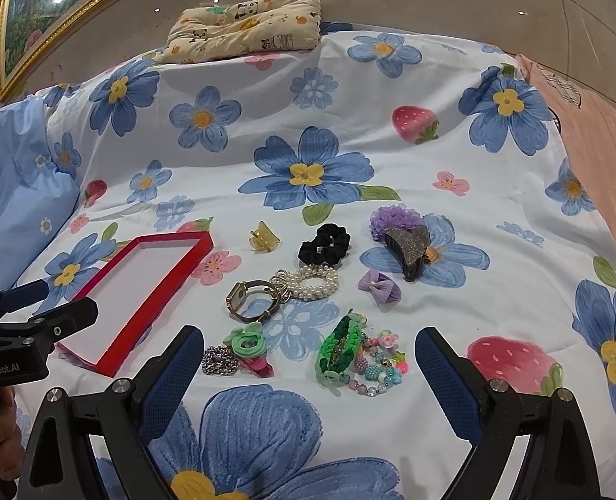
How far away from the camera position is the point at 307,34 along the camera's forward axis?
495 mm

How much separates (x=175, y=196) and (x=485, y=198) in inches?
27.14

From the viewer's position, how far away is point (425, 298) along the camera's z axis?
0.926ft

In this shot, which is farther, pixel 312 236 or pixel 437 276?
pixel 312 236

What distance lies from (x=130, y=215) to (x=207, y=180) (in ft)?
0.739

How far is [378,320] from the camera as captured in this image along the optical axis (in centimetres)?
27.3

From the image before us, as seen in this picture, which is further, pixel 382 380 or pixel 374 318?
pixel 374 318

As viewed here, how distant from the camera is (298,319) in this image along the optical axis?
29.2cm

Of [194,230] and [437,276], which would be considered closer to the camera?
[437,276]

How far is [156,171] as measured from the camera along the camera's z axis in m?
0.629

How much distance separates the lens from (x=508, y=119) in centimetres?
44.4

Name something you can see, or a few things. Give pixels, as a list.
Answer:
- green braided bracelet [339, 345]

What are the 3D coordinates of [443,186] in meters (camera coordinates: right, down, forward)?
(0.278, -0.130, 0.501)

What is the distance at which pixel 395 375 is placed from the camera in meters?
0.213

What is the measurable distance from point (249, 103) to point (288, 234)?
1.220 ft

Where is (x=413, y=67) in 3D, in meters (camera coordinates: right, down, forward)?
(0.255, -0.442, 0.515)

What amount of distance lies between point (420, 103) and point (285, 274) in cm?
51.5

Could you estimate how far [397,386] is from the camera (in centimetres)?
20.4
